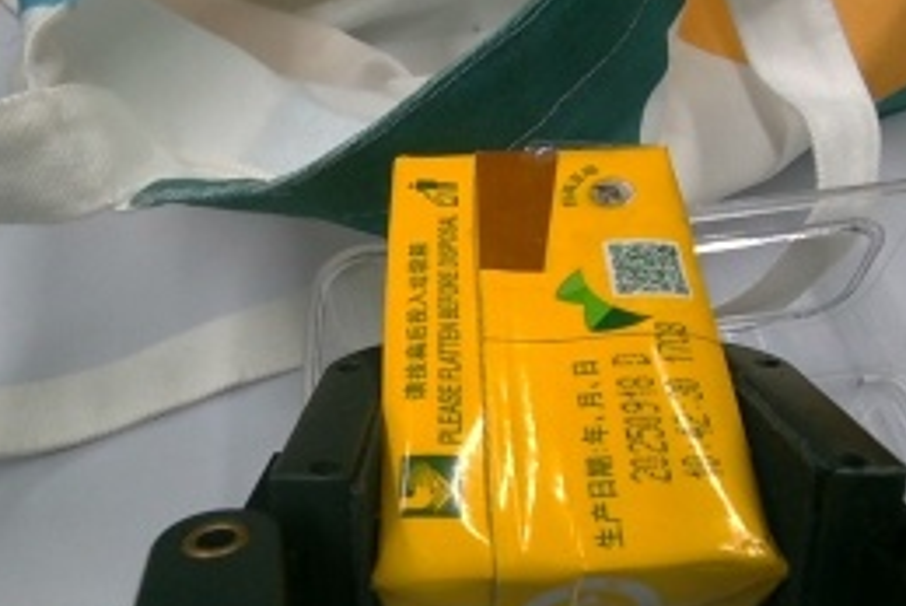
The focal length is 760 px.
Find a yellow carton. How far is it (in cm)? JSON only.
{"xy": [582, 565], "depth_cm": 7.2}
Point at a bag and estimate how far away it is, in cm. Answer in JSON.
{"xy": [631, 26], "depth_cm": 17.1}
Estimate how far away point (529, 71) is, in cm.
15.4
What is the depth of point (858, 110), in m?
0.187
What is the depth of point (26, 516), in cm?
19.8
